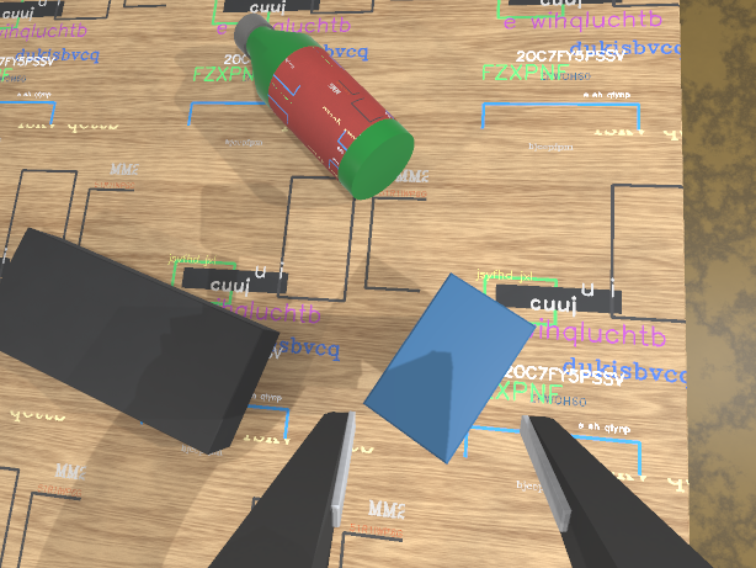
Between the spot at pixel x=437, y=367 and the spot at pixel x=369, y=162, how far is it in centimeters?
17.8
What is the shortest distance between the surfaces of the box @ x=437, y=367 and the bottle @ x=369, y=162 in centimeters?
10.8
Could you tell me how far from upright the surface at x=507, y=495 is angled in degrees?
90
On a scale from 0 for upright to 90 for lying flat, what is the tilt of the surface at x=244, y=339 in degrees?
90
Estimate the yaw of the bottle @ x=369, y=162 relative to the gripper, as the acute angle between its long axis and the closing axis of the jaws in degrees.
47
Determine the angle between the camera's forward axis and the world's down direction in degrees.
14
